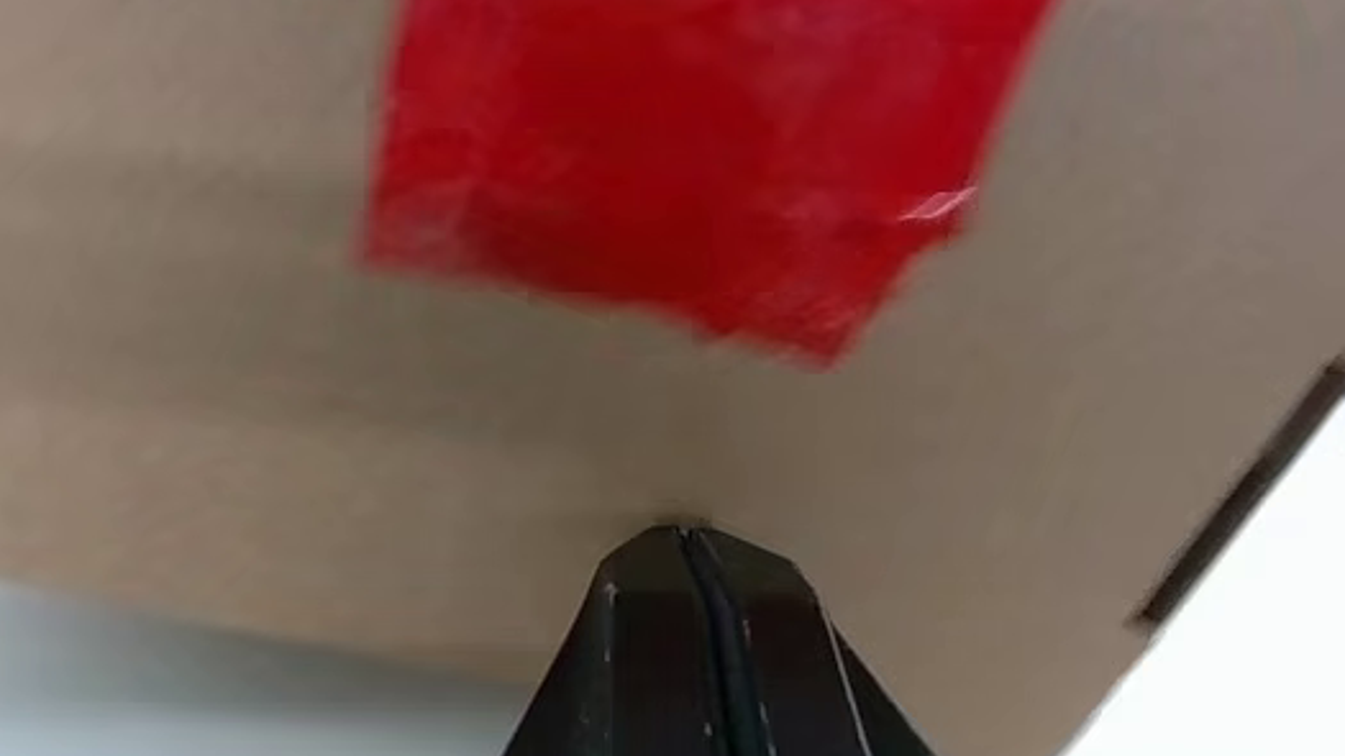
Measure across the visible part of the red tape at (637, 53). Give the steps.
Real size ≈ 4.1 cm
Edge pixels: (408, 5), (990, 128)
Apparent size = √((990 − 408)² + (128 − 5)²) = 595 px
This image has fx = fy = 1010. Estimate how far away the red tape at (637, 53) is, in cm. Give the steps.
Depth = focal length × real size / apparent size = 1010 × 4.1 / 595 = 7.0 cm
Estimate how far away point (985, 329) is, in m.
0.079
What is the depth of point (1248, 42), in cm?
6.8
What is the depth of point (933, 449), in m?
0.086
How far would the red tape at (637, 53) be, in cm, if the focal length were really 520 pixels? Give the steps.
Depth = focal length × real size / apparent size = 520 × 4.1 / 595 = 3.6 cm
